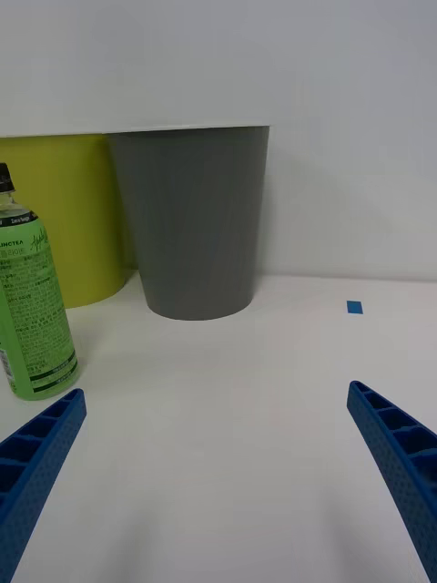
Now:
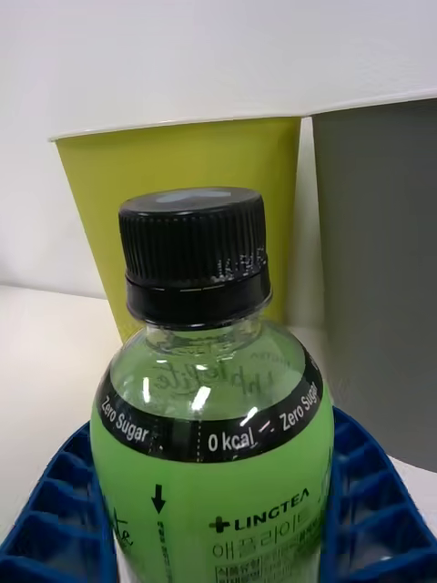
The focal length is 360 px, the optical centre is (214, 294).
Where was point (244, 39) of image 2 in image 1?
[87, 83]
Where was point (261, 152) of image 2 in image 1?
[81, 153]
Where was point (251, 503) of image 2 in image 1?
[25, 250]
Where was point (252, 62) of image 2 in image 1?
[93, 97]
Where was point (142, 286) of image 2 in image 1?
out of view
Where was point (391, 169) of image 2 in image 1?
[126, 162]
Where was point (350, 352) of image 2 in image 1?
[139, 262]
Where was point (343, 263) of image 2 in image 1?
[126, 211]
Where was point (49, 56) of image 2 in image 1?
out of view
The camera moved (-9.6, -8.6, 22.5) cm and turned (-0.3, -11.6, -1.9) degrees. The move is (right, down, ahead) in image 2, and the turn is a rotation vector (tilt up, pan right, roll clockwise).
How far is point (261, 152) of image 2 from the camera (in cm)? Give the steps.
In image 1: (81, 153)
Lens distortion: small
With the camera's turn undone = (81, 153) rotated by (0.3, 11.6, 1.9) degrees = (163, 155)
Disparity in x = 163 - 261 = -98 px
Pixels from centre = 163 - 214 = -51 px
Depth = (focal length × move right - pixels from centre × move ahead) / disparity = (360 × (-9.6) - (-51) × 22.5) / (-98) = (-3456 - (-1147.5)) / (-98) = -2308.5 / (-98) = 23.6 cm
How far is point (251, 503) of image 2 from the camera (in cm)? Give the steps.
In image 1: (25, 250)
Lens distortion: small
With the camera's turn undone = (25, 250) rotated by (0.3, 11.6, 1.9) degrees = (111, 247)
Disparity in y = 247 - 503 = -256 px
Pixels from centre = 247 - 294 = -47 px
Depth = (focal length × move down - pixels from centre × move ahead) / disparity = (360 × (-8.6) - (-47) × 22.5) / (-256) = (-3096 - (-1057.5)) / (-256) = -2038.5 / (-256) = 8.0 cm
